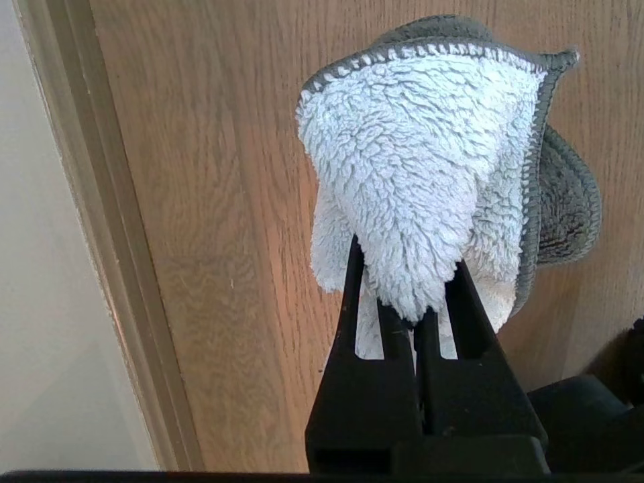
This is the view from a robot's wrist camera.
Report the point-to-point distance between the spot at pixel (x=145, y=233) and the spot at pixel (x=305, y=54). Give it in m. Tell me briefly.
Around 0.260 m, point to point.
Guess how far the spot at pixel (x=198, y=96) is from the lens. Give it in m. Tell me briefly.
0.441 m.
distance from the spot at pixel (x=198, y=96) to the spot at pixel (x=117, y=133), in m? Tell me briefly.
Around 0.089 m, point to point.
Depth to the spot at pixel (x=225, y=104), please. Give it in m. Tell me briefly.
Approximately 0.442 m.
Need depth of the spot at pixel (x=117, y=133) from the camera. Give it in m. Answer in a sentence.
The camera is 0.455 m from the spot at pixel (x=117, y=133).
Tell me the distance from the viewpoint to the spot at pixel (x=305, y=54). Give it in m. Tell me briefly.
Somewhere near 0.417 m.
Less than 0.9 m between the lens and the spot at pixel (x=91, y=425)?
Yes
